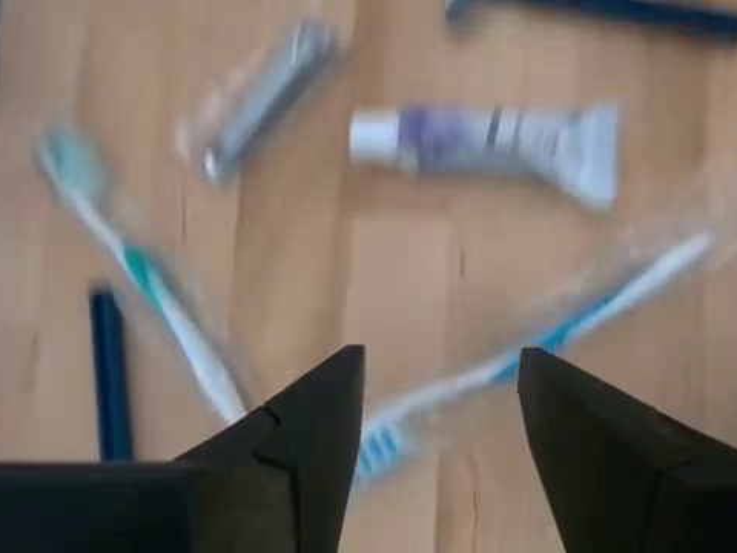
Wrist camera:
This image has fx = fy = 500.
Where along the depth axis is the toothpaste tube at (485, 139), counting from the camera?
~17.6 centimetres

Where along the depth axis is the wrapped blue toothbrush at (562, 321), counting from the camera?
~17.5 centimetres

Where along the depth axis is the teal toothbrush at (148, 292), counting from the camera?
~21.4 centimetres

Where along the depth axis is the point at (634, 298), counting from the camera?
~16.7 centimetres

